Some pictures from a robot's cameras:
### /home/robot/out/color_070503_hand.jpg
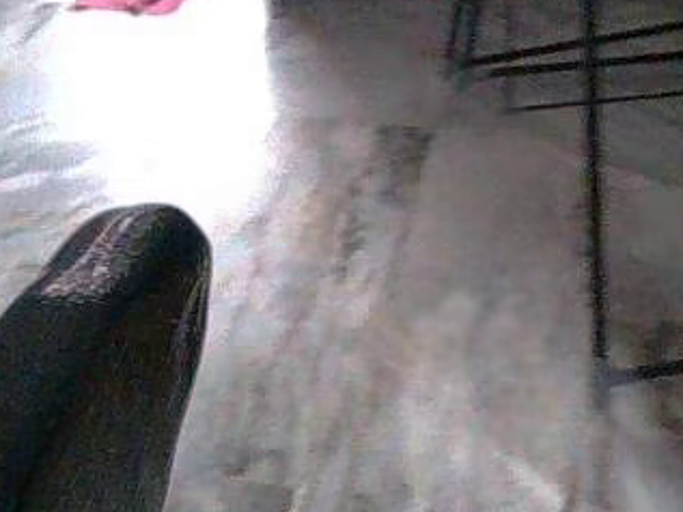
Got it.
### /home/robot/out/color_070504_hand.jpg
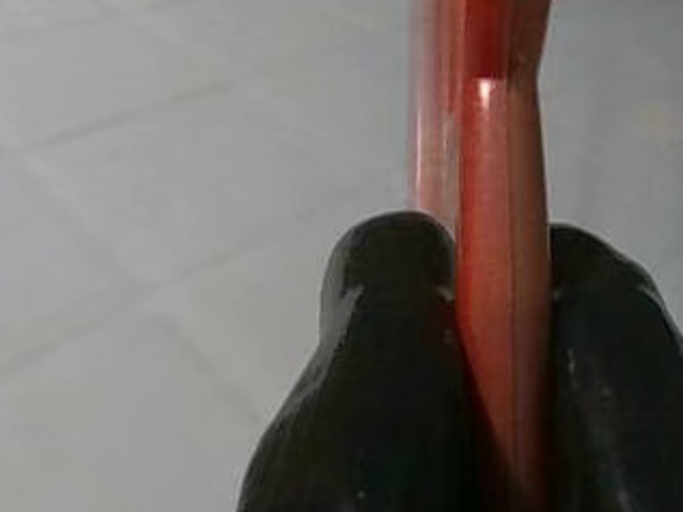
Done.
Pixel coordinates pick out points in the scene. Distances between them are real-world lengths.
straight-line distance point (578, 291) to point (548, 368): 0.7 cm
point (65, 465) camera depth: 22.1 cm
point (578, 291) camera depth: 7.2 cm
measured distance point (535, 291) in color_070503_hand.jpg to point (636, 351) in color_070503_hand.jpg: 15.9 cm
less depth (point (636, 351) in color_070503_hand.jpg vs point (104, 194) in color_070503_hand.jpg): point (636, 351) in color_070503_hand.jpg
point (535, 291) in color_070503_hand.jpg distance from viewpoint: 117.7 cm
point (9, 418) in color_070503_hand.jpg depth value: 6.6 cm
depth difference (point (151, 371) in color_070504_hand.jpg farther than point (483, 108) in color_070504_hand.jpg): 17.2 cm
